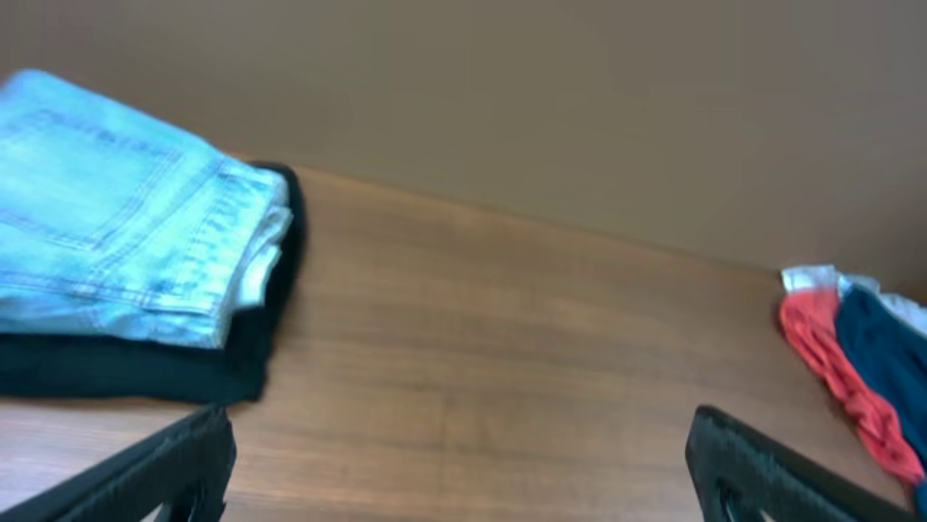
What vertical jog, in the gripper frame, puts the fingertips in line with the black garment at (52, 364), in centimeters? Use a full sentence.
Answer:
In the end effector's frame, the vertical correction needed to align with the black garment at (52, 364) is 12.6 cm down.
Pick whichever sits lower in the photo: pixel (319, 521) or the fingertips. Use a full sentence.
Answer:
In the photo, pixel (319, 521) appears lower than the fingertips.
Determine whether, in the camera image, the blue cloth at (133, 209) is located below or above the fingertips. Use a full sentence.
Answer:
The blue cloth at (133, 209) appears above the fingertips in the camera image.
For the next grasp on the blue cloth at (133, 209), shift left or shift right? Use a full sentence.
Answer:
With the gripper as reference, the blue cloth at (133, 209) sits to the left.
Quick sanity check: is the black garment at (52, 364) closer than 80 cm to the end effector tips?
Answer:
Yes
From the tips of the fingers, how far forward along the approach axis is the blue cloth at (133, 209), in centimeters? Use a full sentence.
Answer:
The along-axis distance from the fingertips to the blue cloth at (133, 209) works out to 27.8 cm.
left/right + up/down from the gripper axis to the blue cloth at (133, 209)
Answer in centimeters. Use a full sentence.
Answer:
In the end effector's frame, pointing the fingers straight at the blue cloth at (133, 209) calls for a shift of 26.2 cm left and 5.3 cm down.
